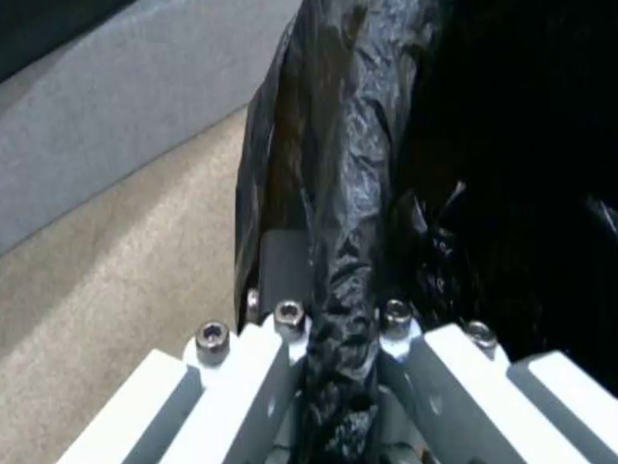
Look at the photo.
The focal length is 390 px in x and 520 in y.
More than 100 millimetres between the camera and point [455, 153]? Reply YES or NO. YES
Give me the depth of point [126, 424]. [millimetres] Depth: 62 millimetres.
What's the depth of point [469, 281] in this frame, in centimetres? Roughly 22.3 centimetres.
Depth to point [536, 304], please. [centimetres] Looks like 22.4 centimetres.
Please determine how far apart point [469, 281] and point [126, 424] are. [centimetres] That's roughly 20.0 centimetres.
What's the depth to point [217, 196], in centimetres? Roughly 54.0 centimetres from the viewpoint.
